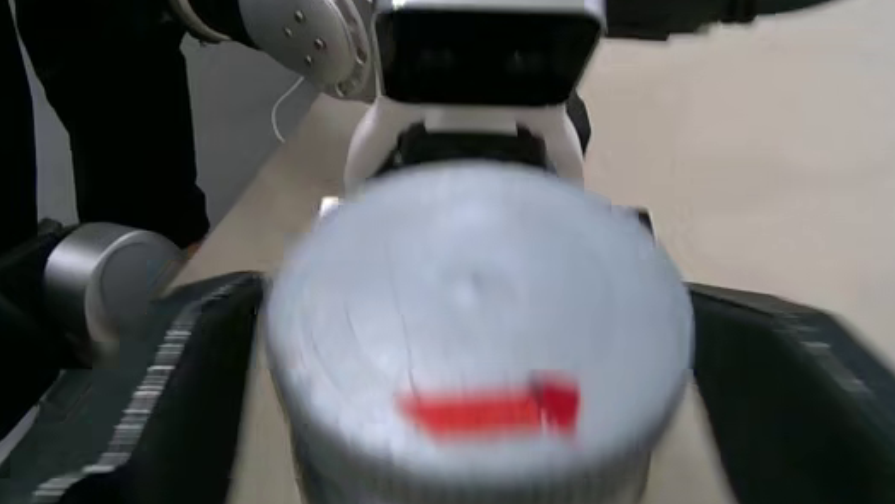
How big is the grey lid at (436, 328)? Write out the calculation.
Physical size ≈ 4.9 cm
Endpoints: (263, 324), (690, 336)
Size in pixels = √((690 - 263)² + (336 - 324)²) = 427 px
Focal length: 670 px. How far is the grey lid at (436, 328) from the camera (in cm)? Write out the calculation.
Depth = focal length · physical size / size in pixels = 670 · 4.9 / 427 = 7.7 cm
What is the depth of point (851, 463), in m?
0.063
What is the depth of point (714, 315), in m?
0.082
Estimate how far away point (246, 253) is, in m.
0.297
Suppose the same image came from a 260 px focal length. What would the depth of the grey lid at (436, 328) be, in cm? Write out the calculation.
Depth = focal length · physical size / size in pixels = 260 · 4.9 / 427 = 3.0 cm
